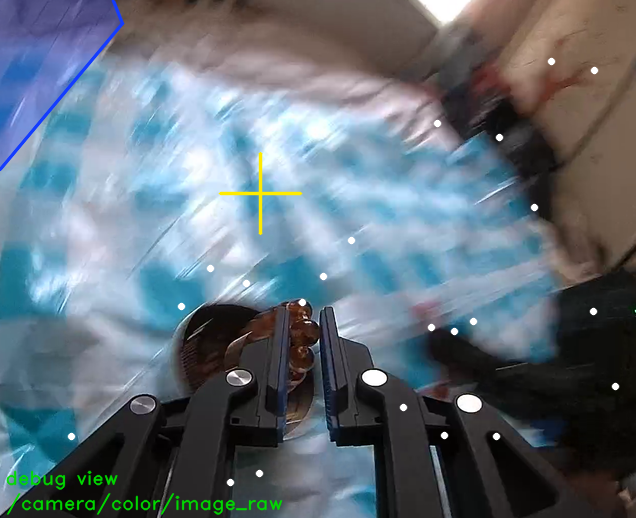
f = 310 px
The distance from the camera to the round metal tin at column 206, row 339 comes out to 19cm.
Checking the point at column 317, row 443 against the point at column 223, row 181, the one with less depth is the point at column 317, row 443.
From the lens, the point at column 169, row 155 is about 31cm away.
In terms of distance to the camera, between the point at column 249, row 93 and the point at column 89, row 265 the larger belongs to the point at column 249, row 93.
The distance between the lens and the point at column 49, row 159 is 20cm.
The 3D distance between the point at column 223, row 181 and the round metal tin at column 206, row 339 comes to 20cm.
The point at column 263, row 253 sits 30cm from the camera.
